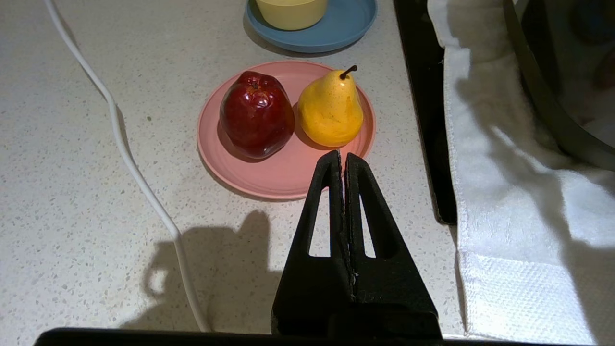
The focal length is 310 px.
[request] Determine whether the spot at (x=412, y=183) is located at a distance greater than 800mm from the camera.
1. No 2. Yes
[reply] 1
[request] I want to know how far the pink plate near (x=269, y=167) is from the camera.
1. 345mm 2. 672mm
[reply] 1
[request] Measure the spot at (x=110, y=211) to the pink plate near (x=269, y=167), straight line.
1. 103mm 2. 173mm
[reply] 2
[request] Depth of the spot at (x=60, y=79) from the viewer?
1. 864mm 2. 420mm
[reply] 2
